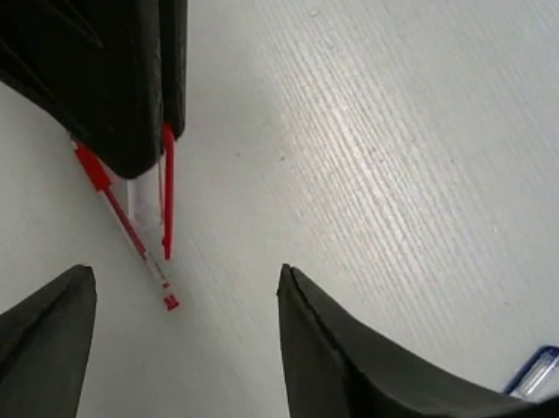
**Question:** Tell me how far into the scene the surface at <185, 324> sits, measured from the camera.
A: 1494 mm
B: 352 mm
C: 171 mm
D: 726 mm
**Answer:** B

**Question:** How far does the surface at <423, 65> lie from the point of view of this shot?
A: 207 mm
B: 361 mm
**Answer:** B

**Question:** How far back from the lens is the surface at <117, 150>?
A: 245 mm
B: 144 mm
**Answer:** B

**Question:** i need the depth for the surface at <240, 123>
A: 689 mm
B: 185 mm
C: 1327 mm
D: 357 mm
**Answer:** D

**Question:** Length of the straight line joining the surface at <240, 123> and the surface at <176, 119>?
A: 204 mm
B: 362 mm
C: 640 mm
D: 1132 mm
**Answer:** A

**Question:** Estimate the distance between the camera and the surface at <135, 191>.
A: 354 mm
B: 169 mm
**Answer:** A

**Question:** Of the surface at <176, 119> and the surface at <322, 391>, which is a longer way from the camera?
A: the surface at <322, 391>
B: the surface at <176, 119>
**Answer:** B

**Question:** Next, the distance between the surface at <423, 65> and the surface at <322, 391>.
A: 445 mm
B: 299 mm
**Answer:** B

